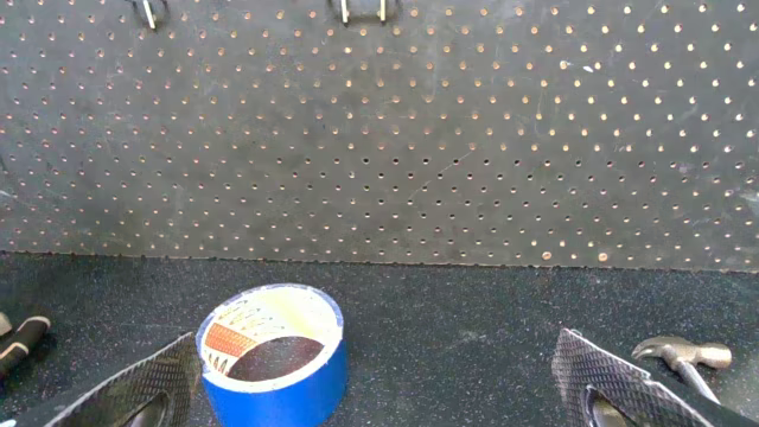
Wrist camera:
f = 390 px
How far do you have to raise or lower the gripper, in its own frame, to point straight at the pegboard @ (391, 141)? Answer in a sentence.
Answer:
Move 2.7 cm down.
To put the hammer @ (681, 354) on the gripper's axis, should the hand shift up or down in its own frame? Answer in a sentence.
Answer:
Move the gripper down.
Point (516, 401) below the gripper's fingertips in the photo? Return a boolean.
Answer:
True.
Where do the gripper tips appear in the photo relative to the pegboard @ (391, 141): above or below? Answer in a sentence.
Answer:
The gripper tips appear below the pegboard @ (391, 141) in the photo.
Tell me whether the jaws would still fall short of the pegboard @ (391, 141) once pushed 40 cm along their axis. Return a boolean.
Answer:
false
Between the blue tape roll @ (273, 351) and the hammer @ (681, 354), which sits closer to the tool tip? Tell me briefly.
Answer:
Nearer: the blue tape roll
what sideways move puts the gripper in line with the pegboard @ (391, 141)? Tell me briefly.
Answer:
Best guess: 0.8 cm right.
